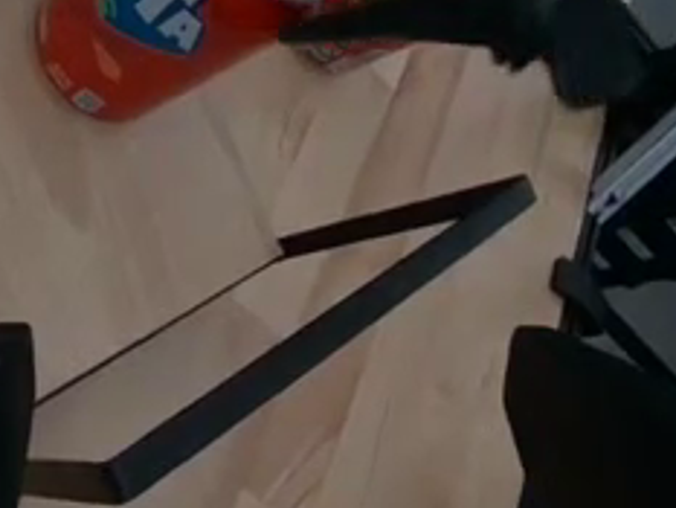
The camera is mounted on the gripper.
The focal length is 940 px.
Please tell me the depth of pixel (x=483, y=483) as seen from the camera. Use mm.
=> 582
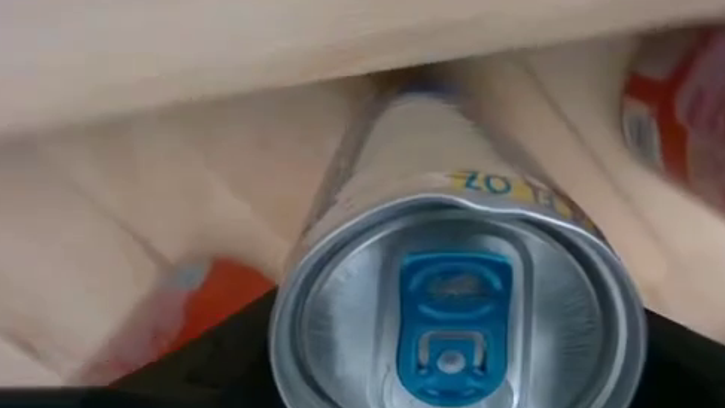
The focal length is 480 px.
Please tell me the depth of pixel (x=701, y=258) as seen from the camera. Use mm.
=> 194
